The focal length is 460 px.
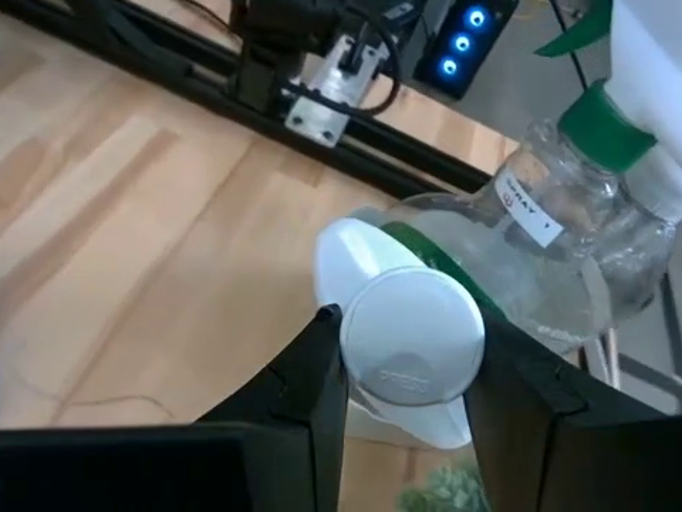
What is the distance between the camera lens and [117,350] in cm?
30.0

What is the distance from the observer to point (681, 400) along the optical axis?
1594 millimetres

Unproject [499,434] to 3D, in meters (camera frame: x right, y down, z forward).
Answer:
(0.026, 0.030, 0.075)

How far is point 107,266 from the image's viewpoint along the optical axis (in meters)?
0.329

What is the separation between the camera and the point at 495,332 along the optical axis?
0.286 ft

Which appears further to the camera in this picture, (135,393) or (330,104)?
(330,104)

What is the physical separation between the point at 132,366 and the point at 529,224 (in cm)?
25.0

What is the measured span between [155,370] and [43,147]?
206 mm

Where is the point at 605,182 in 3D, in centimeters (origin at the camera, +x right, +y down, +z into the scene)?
(10.7, -2.9, 17.8)

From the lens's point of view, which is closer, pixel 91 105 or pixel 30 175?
pixel 30 175

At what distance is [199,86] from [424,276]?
16.14 inches

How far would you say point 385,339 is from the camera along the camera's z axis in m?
0.086

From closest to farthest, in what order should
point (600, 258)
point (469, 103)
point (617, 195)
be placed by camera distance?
point (617, 195) < point (600, 258) < point (469, 103)

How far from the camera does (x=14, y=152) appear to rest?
0.358 meters

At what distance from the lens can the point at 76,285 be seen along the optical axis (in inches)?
12.43

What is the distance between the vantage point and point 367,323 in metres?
0.086

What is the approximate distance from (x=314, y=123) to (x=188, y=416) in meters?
0.281
